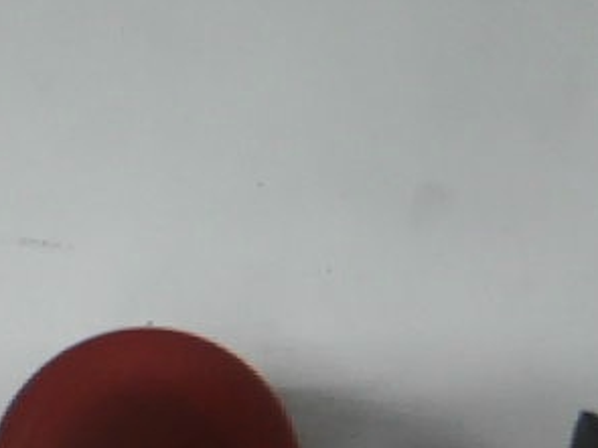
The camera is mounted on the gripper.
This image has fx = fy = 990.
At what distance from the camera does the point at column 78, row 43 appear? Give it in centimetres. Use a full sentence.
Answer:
The range from the camera to the point at column 78, row 43 is 21.0 centimetres.
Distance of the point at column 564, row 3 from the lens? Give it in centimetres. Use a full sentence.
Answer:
From the lens, the point at column 564, row 3 is about 22.3 centimetres away.
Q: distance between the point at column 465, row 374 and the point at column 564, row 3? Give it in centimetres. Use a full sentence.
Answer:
The Euclidean distance from the point at column 465, row 374 to the point at column 564, row 3 measures 8.5 centimetres.
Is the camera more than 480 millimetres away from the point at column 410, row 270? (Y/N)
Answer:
N
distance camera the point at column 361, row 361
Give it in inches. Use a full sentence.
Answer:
The distance between the lens and the point at column 361, row 361 is 7.7 inches.
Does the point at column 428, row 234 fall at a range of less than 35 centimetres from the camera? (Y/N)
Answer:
Y
